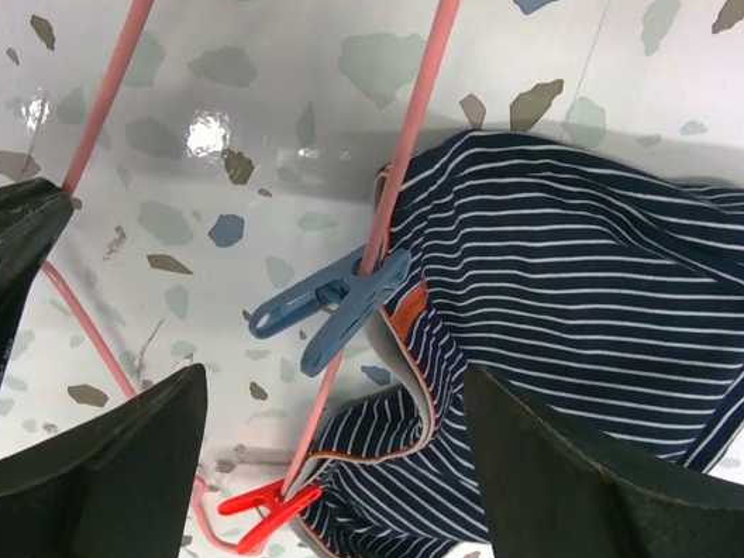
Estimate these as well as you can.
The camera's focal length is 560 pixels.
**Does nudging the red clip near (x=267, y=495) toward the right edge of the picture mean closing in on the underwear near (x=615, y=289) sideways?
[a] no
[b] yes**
[b]

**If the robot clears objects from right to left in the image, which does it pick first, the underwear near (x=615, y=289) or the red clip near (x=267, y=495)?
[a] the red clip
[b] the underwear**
[b]

